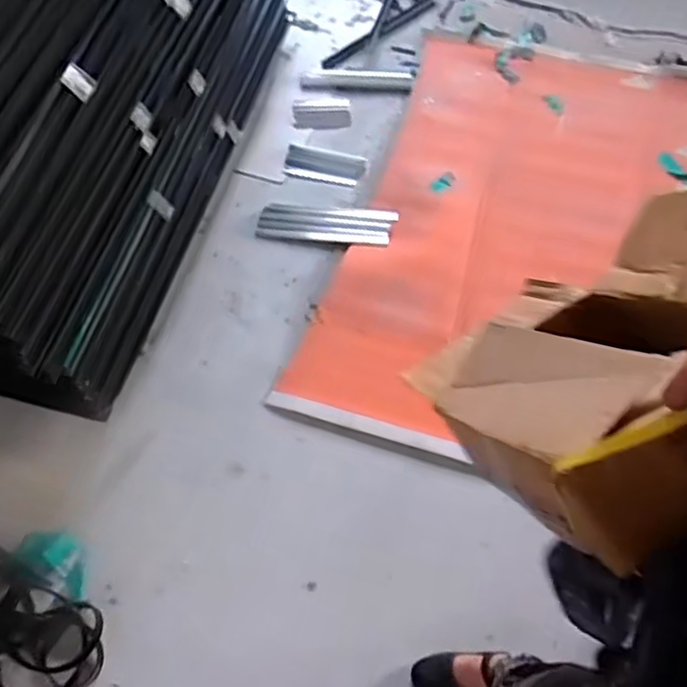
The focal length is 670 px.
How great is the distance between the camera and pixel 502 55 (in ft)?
6.941

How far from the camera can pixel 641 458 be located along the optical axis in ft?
1.895

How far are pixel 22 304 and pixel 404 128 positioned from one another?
1.227 metres

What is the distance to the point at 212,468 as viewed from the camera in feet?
4.985

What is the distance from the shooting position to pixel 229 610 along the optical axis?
4.618 ft

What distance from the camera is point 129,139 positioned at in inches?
59.17

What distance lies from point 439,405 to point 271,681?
780 millimetres

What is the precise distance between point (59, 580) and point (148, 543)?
192 mm

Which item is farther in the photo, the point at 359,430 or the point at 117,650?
the point at 359,430

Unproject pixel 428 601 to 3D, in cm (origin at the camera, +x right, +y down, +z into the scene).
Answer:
(17.7, 53.6, 139.6)

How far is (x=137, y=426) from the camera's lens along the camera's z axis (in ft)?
5.004

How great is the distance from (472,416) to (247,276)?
3.641 ft

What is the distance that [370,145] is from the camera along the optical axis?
2.001 metres

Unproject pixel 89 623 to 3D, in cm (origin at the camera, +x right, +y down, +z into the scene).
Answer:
(-52.0, 57.3, 137.7)

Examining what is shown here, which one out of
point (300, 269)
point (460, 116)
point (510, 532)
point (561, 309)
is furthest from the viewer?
point (460, 116)

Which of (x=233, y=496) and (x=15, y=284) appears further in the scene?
(x=233, y=496)

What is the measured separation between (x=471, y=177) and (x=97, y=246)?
1.011m

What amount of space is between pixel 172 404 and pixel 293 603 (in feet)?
1.698

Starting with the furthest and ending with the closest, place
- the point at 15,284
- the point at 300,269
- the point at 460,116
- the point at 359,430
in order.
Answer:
the point at 460,116 > the point at 300,269 > the point at 359,430 > the point at 15,284

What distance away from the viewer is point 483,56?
211.5 centimetres

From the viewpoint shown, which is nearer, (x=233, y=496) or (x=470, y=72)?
(x=233, y=496)

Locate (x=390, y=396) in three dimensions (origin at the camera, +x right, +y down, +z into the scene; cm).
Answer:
(11.1, 12.6, 158.9)

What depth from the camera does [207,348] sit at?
1.669m
